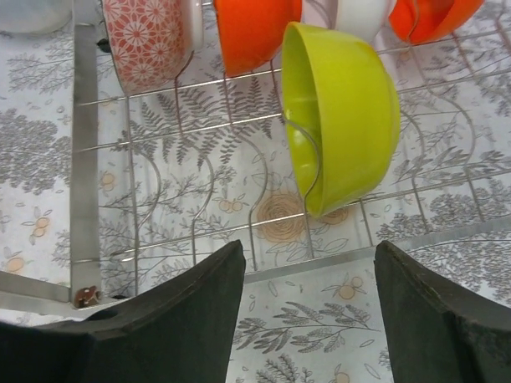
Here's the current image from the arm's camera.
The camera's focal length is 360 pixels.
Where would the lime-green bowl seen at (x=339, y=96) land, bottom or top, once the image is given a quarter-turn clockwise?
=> bottom
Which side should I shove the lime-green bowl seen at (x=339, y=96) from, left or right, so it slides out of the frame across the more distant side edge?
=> right
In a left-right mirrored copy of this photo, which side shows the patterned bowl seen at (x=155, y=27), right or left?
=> right
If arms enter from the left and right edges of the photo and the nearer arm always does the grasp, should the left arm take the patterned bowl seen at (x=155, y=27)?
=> yes
